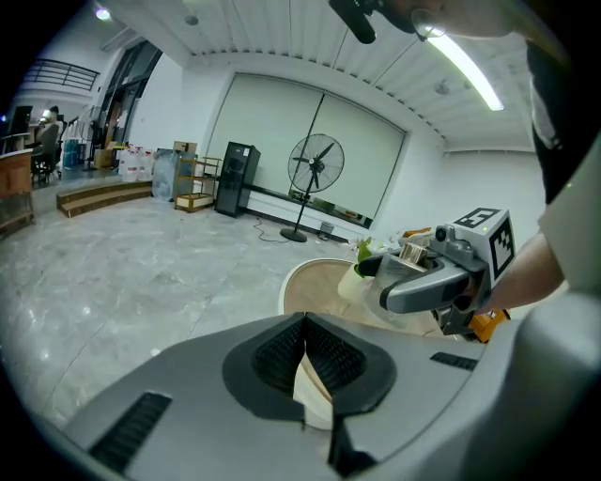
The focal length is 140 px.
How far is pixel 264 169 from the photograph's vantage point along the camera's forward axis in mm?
2317

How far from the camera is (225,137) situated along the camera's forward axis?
205.3 cm

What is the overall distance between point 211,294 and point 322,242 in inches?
69.80

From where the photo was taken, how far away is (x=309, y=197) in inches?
102.52

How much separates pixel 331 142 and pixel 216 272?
72.08 inches

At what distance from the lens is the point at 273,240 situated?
172.7 cm

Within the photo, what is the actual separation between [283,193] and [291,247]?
125.7 cm

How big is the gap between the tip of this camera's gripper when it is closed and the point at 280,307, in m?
0.19

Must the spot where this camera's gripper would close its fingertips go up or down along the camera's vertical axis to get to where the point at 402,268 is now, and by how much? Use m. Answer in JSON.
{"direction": "up", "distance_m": 0.024}

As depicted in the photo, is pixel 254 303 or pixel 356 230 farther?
pixel 356 230

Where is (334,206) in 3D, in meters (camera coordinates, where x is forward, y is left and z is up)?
(2.719, -0.605, 0.700)

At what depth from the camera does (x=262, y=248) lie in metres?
1.44

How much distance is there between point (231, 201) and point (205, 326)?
1785 millimetres

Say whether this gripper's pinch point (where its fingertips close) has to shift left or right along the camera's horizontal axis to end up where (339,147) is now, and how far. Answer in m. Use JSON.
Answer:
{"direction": "right", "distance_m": 0.413}

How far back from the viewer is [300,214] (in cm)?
202.1

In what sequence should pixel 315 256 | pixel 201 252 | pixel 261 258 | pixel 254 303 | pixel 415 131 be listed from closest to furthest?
pixel 254 303 < pixel 201 252 < pixel 261 258 < pixel 315 256 < pixel 415 131

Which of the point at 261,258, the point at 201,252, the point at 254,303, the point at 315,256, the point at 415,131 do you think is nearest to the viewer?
the point at 254,303

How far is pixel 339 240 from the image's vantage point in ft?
8.68

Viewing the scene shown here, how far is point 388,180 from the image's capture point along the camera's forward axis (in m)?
2.45

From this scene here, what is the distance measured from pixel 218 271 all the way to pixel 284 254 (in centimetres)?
71.4

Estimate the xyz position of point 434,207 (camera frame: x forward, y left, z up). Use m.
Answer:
(2.426, -2.858, 0.759)

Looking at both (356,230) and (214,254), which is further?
(356,230)

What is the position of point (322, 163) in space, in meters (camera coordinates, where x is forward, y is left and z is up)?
(1.691, -0.238, 1.005)

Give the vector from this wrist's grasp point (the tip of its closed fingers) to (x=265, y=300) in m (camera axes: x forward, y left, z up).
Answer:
(0.724, 0.251, -0.313)

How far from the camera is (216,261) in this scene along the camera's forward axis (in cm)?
99.0

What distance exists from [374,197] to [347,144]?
113.2 cm

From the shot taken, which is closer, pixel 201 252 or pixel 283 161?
pixel 201 252
